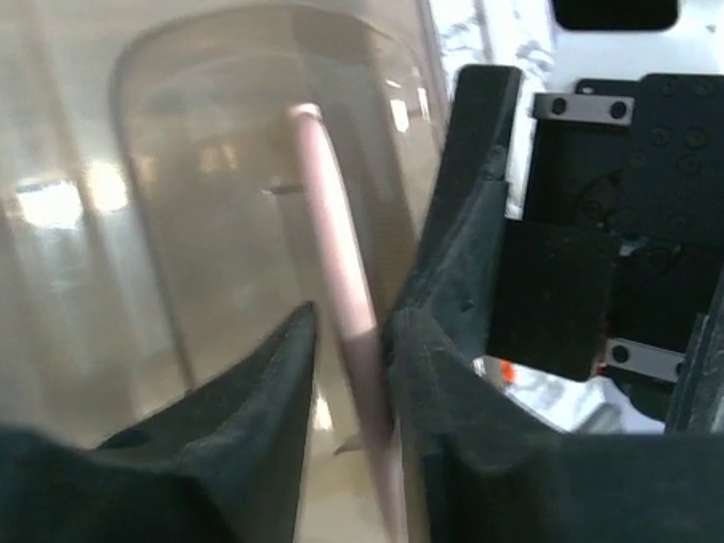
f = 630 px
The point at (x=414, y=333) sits 121 millimetres from the camera.
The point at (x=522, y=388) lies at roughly 708 millimetres from the camera.
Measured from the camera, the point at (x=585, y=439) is 33 millimetres away.
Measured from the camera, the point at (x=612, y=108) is 197 millimetres away.
